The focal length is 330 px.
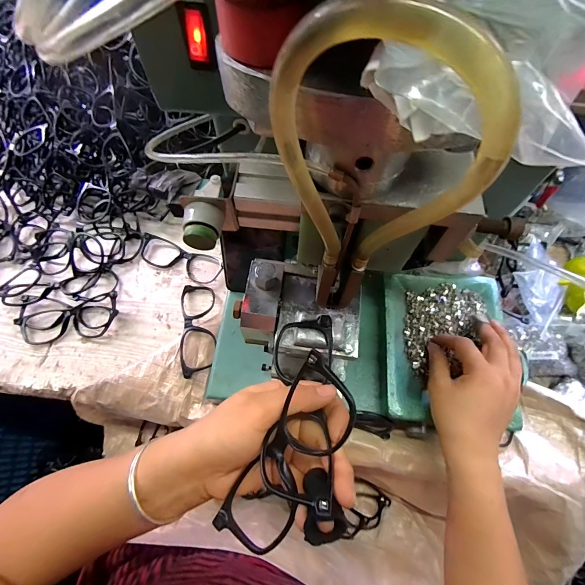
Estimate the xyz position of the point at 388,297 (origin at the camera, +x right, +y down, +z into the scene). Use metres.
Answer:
(0.129, 0.006, 0.439)

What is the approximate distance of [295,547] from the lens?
16.34 inches

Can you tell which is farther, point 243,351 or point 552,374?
point 552,374

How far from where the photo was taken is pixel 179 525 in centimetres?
46.4

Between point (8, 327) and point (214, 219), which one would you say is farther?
point (8, 327)

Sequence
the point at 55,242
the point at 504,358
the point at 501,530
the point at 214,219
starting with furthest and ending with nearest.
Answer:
the point at 55,242, the point at 504,358, the point at 501,530, the point at 214,219

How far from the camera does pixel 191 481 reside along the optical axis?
0.764 feet

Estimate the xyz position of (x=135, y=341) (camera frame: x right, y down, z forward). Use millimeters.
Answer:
(-233, 73, 486)

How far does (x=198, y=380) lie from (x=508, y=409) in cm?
36.4

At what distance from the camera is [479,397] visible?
326 millimetres

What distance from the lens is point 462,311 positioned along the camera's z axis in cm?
43.3

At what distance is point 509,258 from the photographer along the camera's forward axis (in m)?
0.521

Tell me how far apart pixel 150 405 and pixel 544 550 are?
536 mm

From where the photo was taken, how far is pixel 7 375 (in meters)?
0.453

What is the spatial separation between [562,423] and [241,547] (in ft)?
1.429

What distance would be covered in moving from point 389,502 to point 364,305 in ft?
0.962

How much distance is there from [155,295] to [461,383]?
0.438 metres

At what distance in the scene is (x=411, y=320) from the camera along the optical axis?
42.8 centimetres

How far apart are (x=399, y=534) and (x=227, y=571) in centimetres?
29.0

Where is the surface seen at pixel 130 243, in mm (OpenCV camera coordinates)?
(-272, -83, 550)

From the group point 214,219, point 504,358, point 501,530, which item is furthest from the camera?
point 504,358

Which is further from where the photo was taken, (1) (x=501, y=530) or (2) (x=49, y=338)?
(2) (x=49, y=338)

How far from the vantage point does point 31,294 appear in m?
0.492
